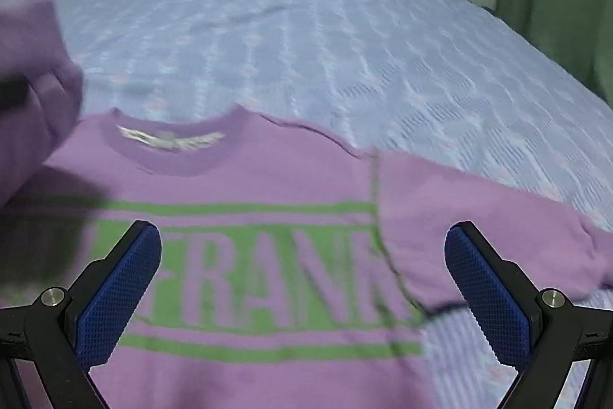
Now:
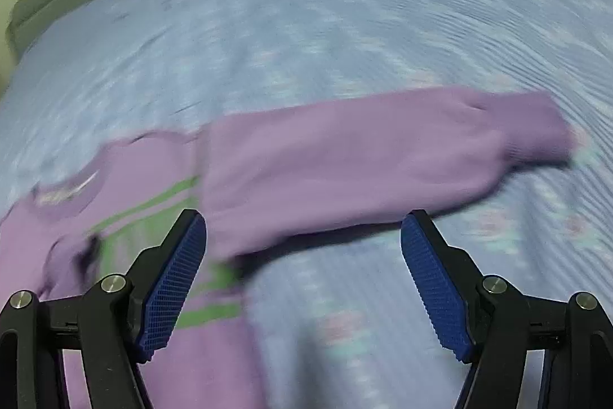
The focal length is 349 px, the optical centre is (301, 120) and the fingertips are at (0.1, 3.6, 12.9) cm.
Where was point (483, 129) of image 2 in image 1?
[592, 252]
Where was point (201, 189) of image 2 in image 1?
[381, 219]
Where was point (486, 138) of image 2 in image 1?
[598, 261]
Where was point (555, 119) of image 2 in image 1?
out of view
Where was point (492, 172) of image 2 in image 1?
[594, 284]
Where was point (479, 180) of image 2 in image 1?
[586, 287]
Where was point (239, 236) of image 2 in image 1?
[431, 282]
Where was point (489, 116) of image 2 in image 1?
[594, 243]
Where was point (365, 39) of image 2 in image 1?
[512, 133]
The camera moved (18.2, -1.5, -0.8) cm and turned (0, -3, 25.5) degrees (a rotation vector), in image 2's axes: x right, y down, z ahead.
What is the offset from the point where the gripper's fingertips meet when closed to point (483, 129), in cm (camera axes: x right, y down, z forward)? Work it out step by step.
In image 1: (592, 252)
Lens distortion: too large to triangulate
Estimated depth ≈ 21.1 cm
Right of the camera ≈ 12.2 cm
Down from the camera ≈ 0.6 cm
From the fingertips = (right, down, depth) − fingertips = (12.2, 0.6, 21.1) − (0.1, 3.6, 12.9) = (12.1, -3.0, 8.2) cm
If I closed now, would that point be between the fingertips? no
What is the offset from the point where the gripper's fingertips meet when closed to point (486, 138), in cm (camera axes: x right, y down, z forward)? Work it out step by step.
In image 1: (598, 261)
Lens distortion: too large to triangulate
Estimated depth ≈ 20.1 cm
Right of the camera ≈ 11.8 cm
Down from the camera ≈ 1.1 cm
From the fingertips = (right, down, depth) − fingertips = (11.8, 1.1, 20.1) − (0.1, 3.6, 12.9) = (11.7, -2.5, 7.2) cm
If I closed now, would that point be between the fingertips? no
